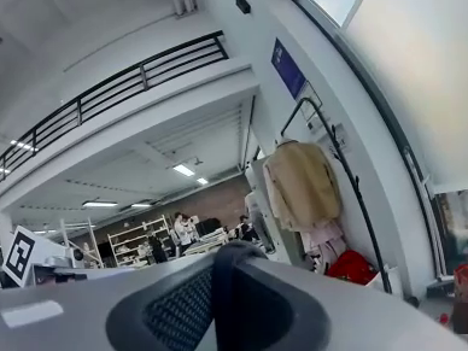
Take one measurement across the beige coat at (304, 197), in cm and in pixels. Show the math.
True size: about 76.7 cm
Opposite edges: (290, 141), (312, 228)
Size in the image = sqrt((312 - 290)^2 + (228 - 141)^2) = 90 px
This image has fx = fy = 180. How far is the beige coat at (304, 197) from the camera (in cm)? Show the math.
Depth = focal length * true size / size in the image = 180 * 76.7 / 90 = 153.4 cm
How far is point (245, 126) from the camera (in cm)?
385.1
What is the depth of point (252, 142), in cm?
449.0
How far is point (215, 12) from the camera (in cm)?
250.3
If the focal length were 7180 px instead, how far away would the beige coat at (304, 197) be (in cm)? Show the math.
Depth = focal length * true size / size in the image = 7180 * 76.7 / 90 = 6119.0 cm
